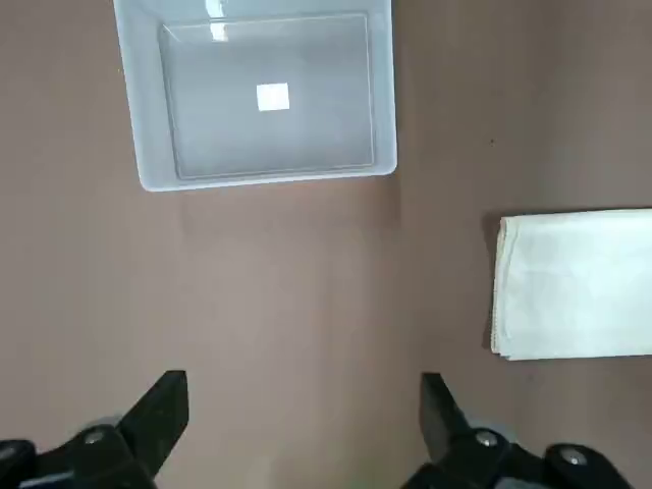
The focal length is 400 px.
**Question:** Would swinging the camera right bring the cloth @ (574, 282) closer to the middle of the image?
A: no
B: yes
**Answer:** B

**Question:** Which side of the photo is the cloth @ (574, 282) on, left or right?
A: right
B: left
**Answer:** A

